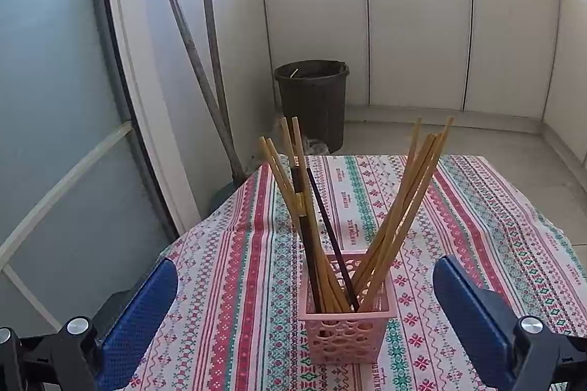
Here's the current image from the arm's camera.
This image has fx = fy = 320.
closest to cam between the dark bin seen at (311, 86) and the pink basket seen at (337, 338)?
pink basket
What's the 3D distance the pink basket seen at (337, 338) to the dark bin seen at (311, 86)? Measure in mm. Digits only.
832
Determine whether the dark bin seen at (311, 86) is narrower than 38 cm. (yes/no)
yes
